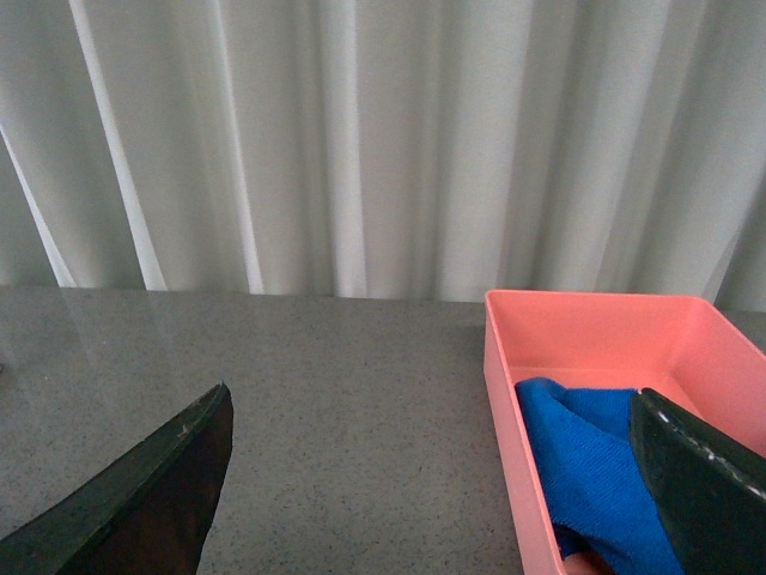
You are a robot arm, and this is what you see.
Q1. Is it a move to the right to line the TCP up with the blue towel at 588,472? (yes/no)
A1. Yes.

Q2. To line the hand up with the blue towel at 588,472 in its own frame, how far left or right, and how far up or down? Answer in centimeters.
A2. Go 13.5 centimeters right and 20.4 centimeters down.

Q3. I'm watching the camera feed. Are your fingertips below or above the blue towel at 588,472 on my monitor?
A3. In the frame, the fingertips are above the blue towel at 588,472.

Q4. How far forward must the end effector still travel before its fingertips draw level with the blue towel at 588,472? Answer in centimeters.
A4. Something like 14.9 centimeters.

